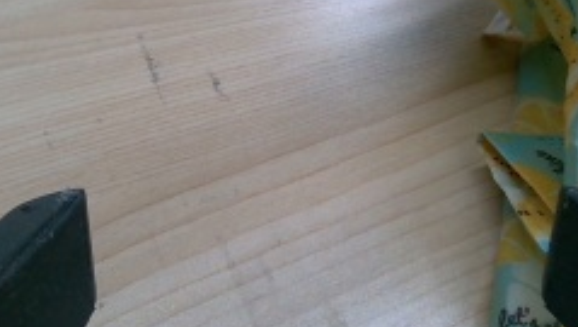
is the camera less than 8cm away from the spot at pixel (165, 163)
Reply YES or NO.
NO
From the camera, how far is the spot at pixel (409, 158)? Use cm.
Roughly 18.3cm from the viewpoint.
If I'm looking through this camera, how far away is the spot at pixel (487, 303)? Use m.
Depth: 0.152m.
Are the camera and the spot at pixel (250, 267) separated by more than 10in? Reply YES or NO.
NO
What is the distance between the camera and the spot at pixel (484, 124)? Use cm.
Roughly 19.4cm.
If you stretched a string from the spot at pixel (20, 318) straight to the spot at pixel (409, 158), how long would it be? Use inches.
Roughly 5.5in in a straight line.
